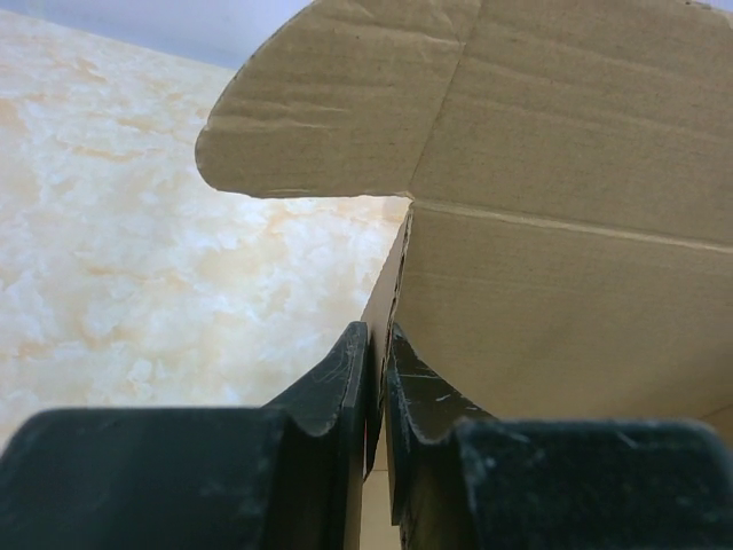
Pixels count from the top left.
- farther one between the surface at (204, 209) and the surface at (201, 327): the surface at (204, 209)
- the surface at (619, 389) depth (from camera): 25.0cm
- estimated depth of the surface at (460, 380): 22.1cm
